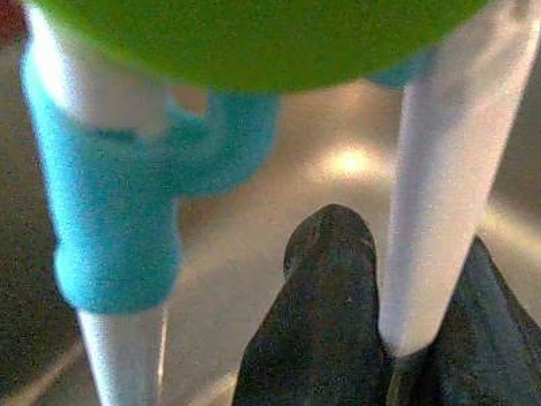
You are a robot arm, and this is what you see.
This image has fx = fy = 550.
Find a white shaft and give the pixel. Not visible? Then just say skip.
(451, 192)
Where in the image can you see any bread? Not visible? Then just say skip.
skip
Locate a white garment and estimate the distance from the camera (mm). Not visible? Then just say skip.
skip
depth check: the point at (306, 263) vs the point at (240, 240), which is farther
the point at (240, 240)
